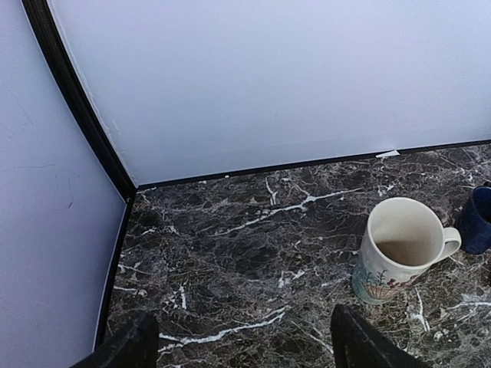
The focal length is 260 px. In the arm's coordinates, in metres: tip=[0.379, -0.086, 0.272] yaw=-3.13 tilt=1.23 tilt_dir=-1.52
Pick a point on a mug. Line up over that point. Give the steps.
Mug: pixel (406, 239)
Going straight down, the gripper lands: below the image
Offset right in the image ≈ 0.188 m
Offset up in the image ≈ 0.128 m
Image right, in the arm's axes = (cos(yaw), sin(yaw)) = (cos(-3.13), sin(-3.13)) = (-1.000, -0.012)
Image up, in the arm's axes = (-sin(yaw), cos(yaw)) = (0.012, -1.000)
Move = offset right × image right + offset up × image up = 0.188 × (-1.000, -0.012) + 0.128 × (0.012, -1.000) = (-0.186, -0.130) m
Target = tip + move = (0.379, -0.086) + (-0.186, -0.130) = (0.193, -0.216) m
Length of the move = √((-0.186)² + (-0.130)²) = 0.227 m
Lined up before moving (within 0.02 m)? 0.227 ≥ 0.02, so no
